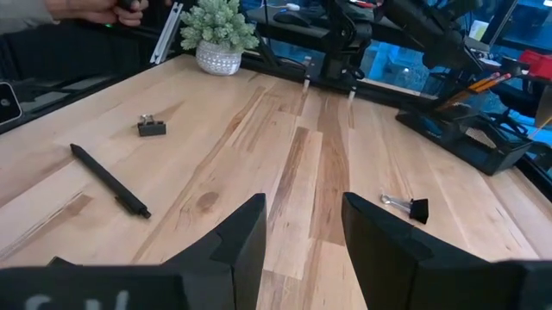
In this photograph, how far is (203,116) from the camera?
0.44 metres

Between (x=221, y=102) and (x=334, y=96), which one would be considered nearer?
(x=221, y=102)

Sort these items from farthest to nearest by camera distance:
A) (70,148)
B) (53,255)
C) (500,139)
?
(500,139)
(70,148)
(53,255)

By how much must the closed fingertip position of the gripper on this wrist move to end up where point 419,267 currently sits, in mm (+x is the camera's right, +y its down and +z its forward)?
(18, 5, -52)

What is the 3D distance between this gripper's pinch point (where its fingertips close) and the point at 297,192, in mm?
223

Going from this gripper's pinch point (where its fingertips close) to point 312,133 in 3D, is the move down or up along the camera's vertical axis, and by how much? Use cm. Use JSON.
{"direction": "up", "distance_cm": 5.2}

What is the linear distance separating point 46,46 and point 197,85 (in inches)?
87.55

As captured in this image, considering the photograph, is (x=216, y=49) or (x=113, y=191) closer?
(x=113, y=191)

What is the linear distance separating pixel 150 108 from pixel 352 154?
1.033 feet

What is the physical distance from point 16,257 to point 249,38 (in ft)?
1.59

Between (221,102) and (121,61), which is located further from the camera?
(121,61)

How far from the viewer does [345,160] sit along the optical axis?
41.1 cm

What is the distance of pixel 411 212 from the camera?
0.33 metres

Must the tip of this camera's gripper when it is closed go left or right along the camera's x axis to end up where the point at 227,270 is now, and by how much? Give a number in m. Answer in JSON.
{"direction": "left", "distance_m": 0.021}

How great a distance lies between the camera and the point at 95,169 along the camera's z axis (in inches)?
11.32

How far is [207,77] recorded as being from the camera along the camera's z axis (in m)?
0.57

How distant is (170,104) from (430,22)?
1.568ft

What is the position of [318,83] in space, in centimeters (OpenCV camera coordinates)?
(8.7, -16.4, 64.2)

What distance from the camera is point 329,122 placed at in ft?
1.67

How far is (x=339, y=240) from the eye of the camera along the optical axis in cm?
28.0

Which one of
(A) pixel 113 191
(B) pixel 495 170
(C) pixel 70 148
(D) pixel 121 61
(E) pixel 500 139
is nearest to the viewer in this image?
(A) pixel 113 191

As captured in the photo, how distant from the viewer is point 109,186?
277mm

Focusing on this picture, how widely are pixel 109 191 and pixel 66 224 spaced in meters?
0.05

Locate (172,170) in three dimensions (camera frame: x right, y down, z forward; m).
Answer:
(-0.122, 0.018, 0.317)

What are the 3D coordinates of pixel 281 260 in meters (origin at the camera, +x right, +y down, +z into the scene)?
(0.001, 0.094, 0.248)

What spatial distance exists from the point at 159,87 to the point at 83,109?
13.3 cm

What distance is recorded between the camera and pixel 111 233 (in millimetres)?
235
